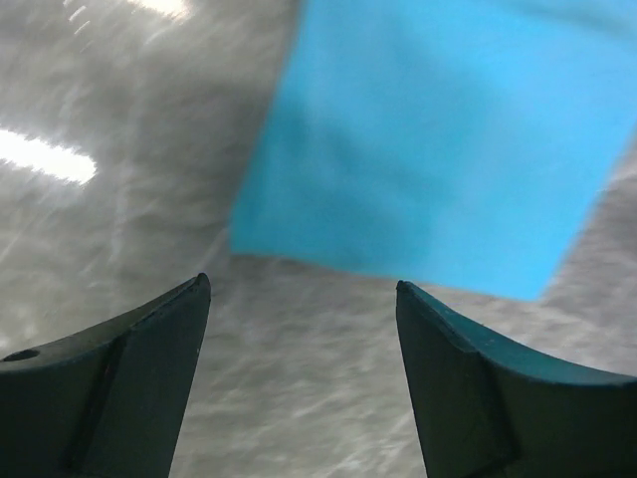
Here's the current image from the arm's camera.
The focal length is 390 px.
* **sideways move to the teal t-shirt seen at (438, 149) (mm; use signs: + is left):** -64
* **fingertip approach distance the teal t-shirt seen at (438, 149) (mm):** 75
